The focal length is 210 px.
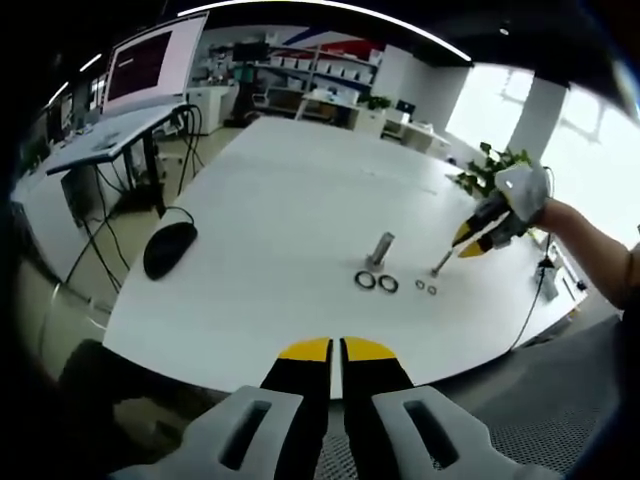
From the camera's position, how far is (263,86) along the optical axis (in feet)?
12.446

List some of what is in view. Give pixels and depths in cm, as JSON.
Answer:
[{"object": "white table", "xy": [299, 200], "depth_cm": 43.7}, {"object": "black mouse", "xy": [168, 249], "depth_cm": 23.5}]

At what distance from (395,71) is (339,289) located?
563.6 centimetres

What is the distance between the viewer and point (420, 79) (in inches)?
147.27

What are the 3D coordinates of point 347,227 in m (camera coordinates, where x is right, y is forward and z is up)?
(0.030, 0.409, 0.030)

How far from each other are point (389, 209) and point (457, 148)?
4.203 metres

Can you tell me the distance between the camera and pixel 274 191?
1.448 ft

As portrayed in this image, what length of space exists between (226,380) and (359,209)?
0.410 m

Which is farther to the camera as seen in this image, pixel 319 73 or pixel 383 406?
pixel 319 73

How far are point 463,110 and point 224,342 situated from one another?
493.0 centimetres

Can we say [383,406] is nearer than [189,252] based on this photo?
Yes

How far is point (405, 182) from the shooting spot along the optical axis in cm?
68.1

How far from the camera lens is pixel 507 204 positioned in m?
0.239

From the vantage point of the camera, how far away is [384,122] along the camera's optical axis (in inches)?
102.27

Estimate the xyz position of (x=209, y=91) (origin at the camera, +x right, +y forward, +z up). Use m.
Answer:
(-1.937, 2.264, 2.394)

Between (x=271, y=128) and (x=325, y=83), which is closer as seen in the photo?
(x=271, y=128)

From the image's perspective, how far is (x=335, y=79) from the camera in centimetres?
395.5

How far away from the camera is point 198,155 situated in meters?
2.171
